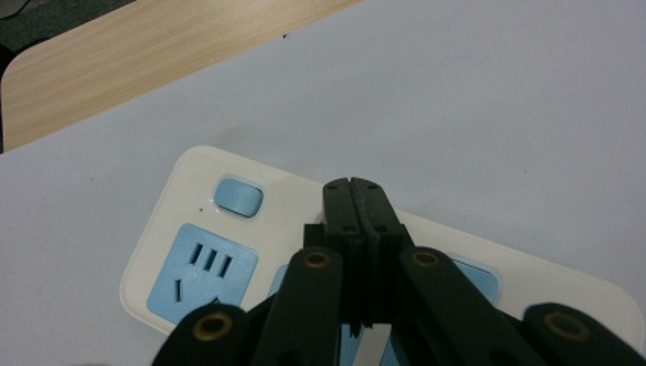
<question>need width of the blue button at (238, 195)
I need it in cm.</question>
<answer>1.1 cm</answer>
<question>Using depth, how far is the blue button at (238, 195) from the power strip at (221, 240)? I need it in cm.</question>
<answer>1.7 cm</answer>
